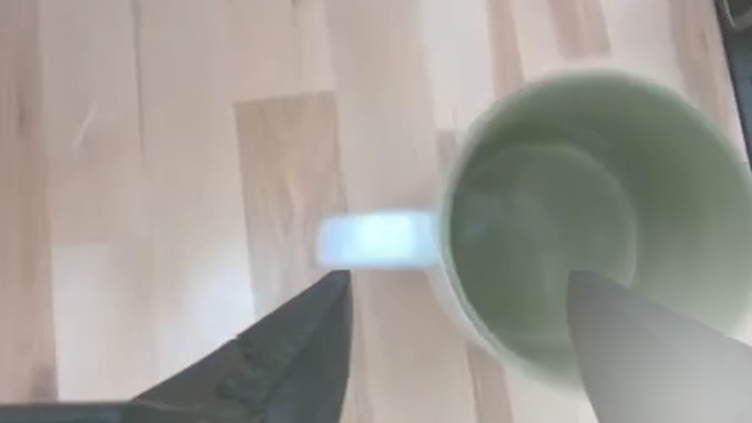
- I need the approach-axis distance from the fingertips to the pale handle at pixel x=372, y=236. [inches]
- approximately 4.6 inches
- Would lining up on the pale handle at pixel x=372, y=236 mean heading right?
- no
